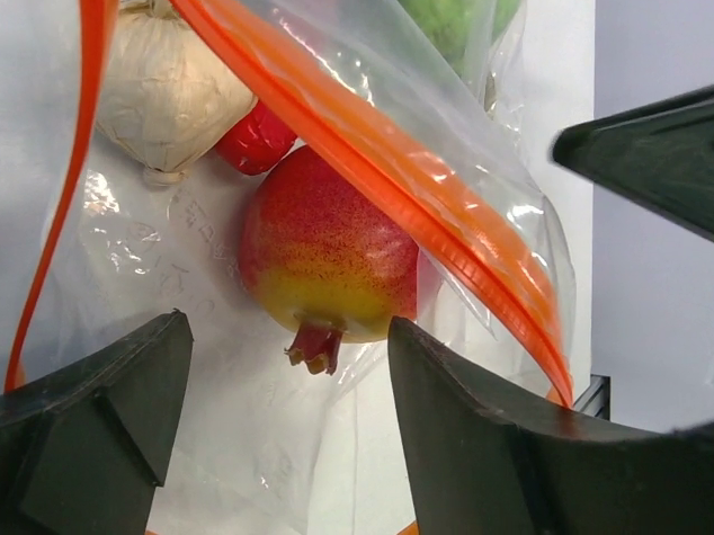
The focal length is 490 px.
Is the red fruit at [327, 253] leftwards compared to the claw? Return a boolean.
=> false
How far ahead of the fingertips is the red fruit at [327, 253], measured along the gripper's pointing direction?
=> about 16 millimetres
